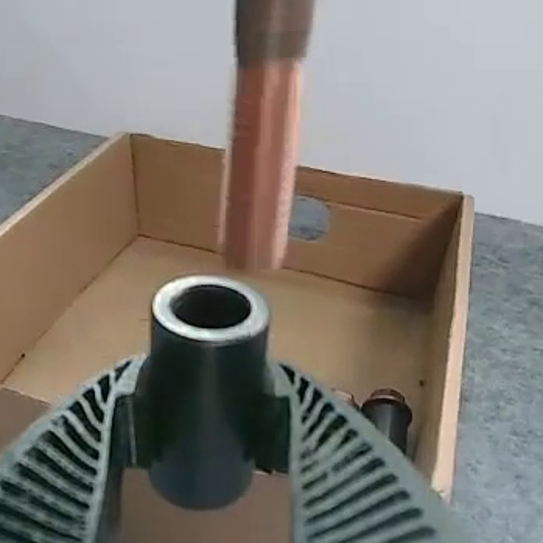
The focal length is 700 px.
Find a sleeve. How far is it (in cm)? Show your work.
Position in the image: (206, 447)
Opposite edges: (209, 276), (209, 509)
Apparent size = 509 - 276 = 233 px
Actual size ≈ 4.0 cm
Depth = focal length × actual size / apparent size = 700 × 4.0 / 233 = 12.0 cm
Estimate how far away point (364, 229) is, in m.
0.36
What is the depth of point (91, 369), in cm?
30.2
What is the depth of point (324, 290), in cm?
36.8
